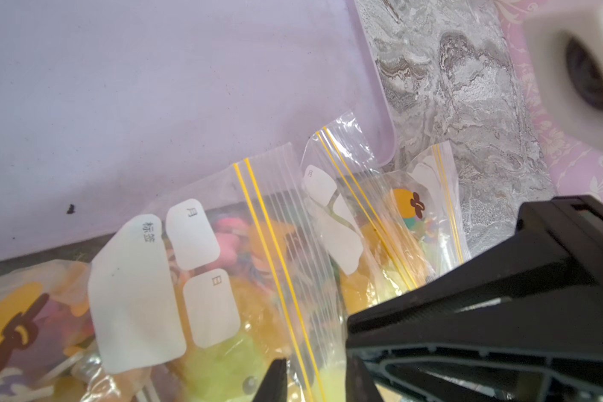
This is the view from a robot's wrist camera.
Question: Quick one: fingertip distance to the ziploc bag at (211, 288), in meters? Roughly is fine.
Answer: Around 0.05m.

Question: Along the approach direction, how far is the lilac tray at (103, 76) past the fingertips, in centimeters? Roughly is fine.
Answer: Around 12cm.

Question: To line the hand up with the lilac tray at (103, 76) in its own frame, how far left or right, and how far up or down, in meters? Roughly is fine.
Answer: 0.13m to the left, then 0.08m up.

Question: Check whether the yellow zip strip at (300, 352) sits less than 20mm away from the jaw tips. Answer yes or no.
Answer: No.

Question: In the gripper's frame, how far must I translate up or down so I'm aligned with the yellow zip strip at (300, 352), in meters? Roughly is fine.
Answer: 0.02m down.

